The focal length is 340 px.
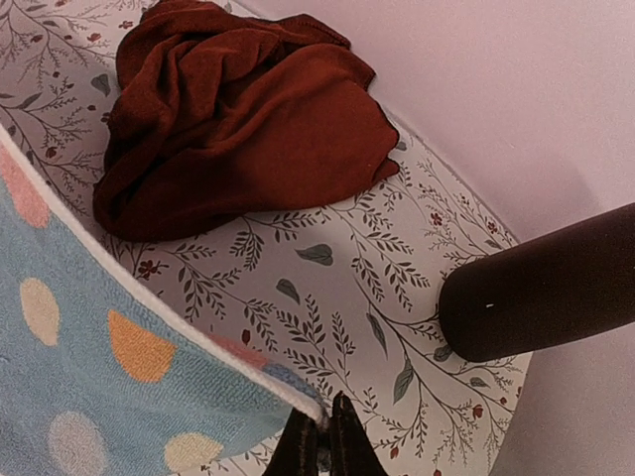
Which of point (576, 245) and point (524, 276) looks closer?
point (576, 245)

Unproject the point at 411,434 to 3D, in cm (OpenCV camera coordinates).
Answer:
(7.7, 16.7, 24.2)

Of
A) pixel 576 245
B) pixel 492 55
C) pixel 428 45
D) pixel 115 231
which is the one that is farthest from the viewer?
pixel 428 45

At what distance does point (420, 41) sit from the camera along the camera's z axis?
1.016ft

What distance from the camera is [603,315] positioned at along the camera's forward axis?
0.538 feet

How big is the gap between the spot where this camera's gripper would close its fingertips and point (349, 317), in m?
0.17

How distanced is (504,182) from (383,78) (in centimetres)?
19.4

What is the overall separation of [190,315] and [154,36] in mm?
264

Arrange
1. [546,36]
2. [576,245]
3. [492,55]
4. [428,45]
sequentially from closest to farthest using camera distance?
[576,245] → [546,36] → [492,55] → [428,45]

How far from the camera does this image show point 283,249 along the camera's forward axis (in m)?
0.26

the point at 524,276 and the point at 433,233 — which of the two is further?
the point at 433,233

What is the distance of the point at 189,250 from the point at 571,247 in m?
0.27

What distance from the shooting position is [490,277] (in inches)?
9.75

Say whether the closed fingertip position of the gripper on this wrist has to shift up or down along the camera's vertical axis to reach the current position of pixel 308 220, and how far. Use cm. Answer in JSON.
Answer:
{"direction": "up", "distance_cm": 6.5}

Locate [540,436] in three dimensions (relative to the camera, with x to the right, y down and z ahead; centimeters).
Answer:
(24.7, 22.5, 27.5)

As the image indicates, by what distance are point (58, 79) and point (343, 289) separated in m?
0.33

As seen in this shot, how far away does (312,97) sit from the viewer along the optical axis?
1.029 feet

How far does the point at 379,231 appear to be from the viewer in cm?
30.3

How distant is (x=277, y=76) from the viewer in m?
0.29

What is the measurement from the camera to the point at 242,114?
26.9cm

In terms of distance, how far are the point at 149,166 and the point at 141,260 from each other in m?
0.07

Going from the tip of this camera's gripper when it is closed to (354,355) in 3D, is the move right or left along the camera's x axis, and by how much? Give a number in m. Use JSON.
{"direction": "right", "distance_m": 0.026}

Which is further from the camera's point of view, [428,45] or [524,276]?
[428,45]

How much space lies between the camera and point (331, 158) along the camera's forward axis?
0.980 ft

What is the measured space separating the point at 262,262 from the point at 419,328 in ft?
0.48

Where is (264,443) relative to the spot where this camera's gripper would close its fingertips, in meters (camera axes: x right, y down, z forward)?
(-0.039, 0.092, 0.109)

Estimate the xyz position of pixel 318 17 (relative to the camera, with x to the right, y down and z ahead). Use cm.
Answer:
(0.0, -26.3, 35.0)
